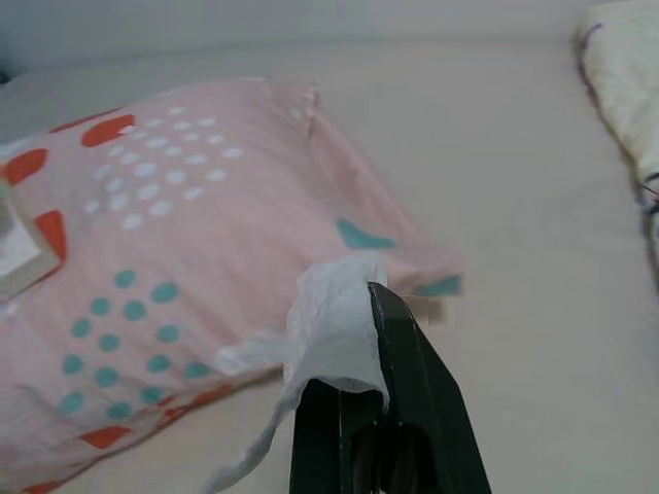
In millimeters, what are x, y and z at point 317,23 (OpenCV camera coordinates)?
(-30, -427, 829)

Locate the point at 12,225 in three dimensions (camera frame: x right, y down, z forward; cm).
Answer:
(-23.2, -0.9, 30.0)

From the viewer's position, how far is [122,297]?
28.0cm

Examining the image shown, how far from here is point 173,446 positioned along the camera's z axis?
1.053 feet

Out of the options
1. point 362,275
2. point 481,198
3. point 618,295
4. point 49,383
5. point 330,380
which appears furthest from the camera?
point 481,198

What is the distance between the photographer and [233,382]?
0.297 metres

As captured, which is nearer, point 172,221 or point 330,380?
point 330,380

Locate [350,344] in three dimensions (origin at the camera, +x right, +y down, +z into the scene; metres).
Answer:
(0.003, 0.020, 0.077)

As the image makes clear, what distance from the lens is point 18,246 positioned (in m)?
0.292

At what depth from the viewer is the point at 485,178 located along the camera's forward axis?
19.72 inches

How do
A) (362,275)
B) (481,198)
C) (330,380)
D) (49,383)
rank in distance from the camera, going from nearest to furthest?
(330,380) → (362,275) → (49,383) → (481,198)

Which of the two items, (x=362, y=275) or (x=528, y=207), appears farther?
(x=528, y=207)

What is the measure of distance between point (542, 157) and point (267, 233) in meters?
0.393

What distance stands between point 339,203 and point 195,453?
0.220 meters

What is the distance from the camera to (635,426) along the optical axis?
298mm

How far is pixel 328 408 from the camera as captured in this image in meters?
0.067

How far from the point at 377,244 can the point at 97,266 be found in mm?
197

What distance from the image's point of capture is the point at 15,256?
0.288m

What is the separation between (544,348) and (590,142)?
0.315 meters

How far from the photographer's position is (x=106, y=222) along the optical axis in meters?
0.310

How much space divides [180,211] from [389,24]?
684 mm

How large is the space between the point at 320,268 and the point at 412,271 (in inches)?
6.25

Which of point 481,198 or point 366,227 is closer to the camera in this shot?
point 366,227
